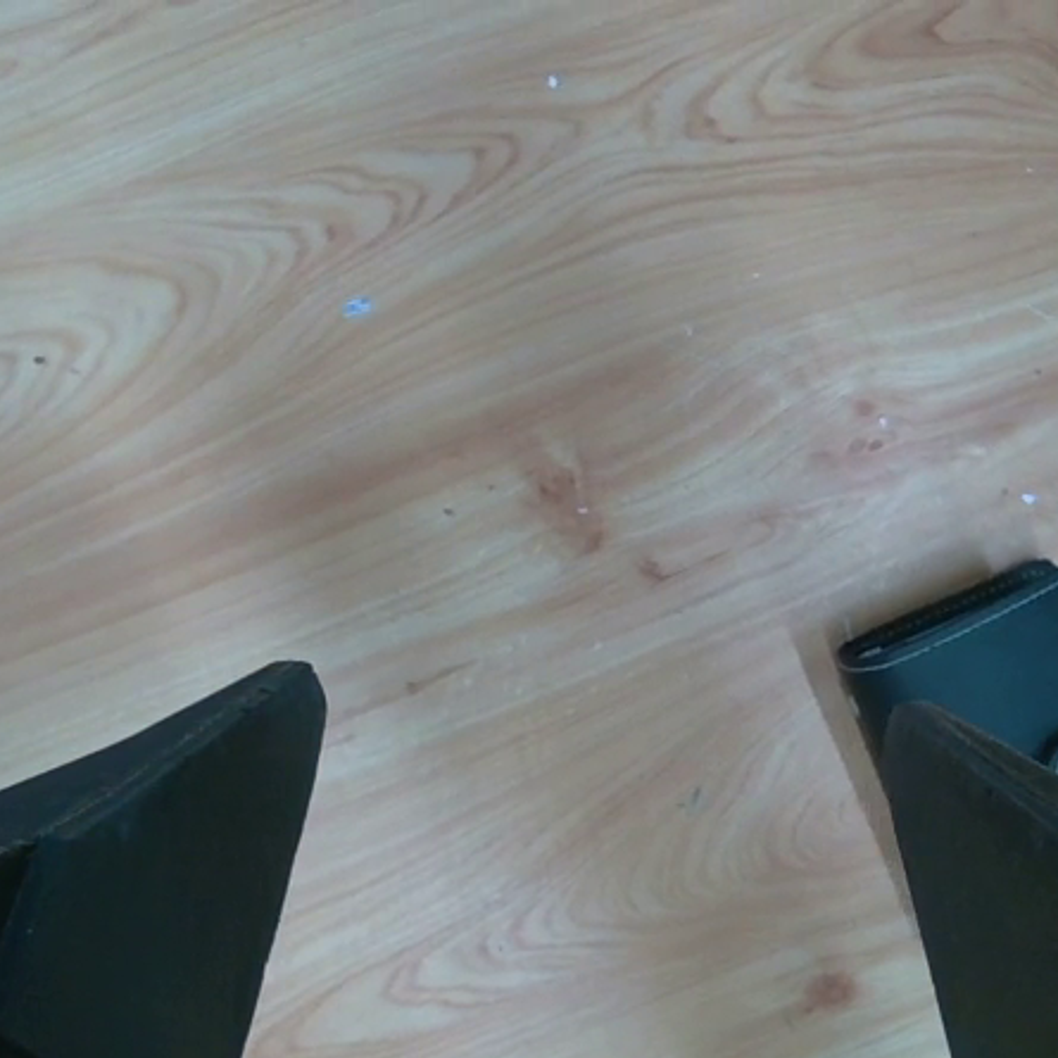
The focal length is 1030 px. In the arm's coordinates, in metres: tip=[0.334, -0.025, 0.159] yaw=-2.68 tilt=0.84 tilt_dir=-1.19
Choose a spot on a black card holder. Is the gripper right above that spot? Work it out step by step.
Black card holder: pixel (1002, 652)
Going straight down, the gripper lands at: (548, 626)
Gap right in the image ≈ 0.122 m
Gap up in the image ≈ -0.004 m
Image right, in the arm's axes = (cos(yaw), sin(yaw)) = (cos(-2.68), sin(-2.68)) = (-0.895, -0.445)
Image up, in the arm's axes = (-sin(yaw), cos(yaw)) = (0.445, -0.895)
Move = gap right × image right + gap up × image up = 0.122 × (-0.895, -0.445) + (-0.004) × (0.445, -0.895) = (-0.111, -0.051) m
Goal = tip + move = (0.334, -0.025) + (-0.111, -0.051) = (0.223, -0.076) m
Length of the move = √((-0.111)² + (-0.051)²) = 0.122 m
Lined up (within 0.02 m)? 0.122 ≥ 0.02, so no
